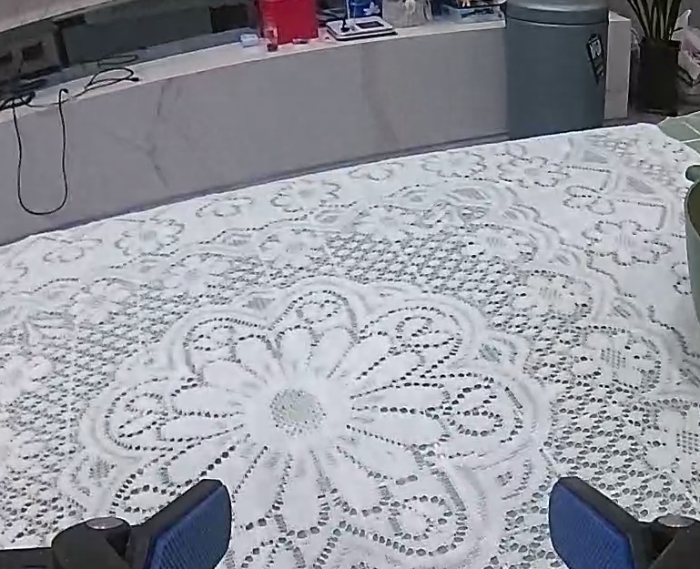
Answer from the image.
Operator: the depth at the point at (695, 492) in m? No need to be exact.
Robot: 0.3 m
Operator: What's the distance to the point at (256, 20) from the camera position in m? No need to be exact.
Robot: 1.8 m
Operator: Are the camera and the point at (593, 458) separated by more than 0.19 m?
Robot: yes
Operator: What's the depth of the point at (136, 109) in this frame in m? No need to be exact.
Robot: 1.5 m
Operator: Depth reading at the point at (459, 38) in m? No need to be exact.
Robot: 1.6 m
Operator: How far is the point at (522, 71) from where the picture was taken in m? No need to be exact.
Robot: 1.6 m
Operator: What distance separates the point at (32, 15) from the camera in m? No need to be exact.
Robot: 1.6 m
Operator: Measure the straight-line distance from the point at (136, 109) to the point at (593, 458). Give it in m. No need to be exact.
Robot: 1.5 m
